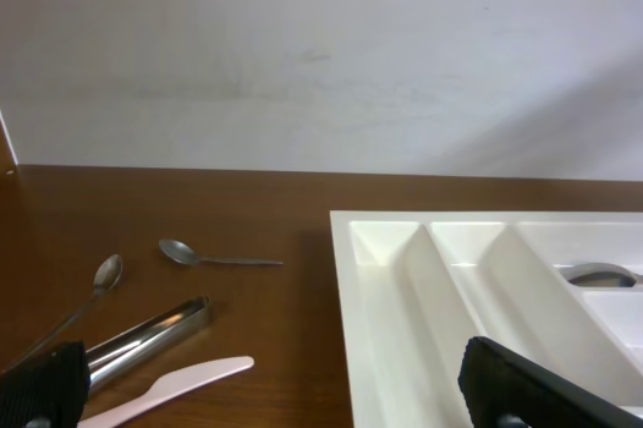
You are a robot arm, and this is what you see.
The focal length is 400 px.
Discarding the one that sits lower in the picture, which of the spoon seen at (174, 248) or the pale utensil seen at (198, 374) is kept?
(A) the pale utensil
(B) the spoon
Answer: B
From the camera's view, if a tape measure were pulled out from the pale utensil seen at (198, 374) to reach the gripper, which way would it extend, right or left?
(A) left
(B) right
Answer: B
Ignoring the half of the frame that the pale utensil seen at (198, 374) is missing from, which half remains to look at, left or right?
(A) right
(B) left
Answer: B
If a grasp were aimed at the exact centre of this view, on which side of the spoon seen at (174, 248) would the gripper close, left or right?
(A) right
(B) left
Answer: A
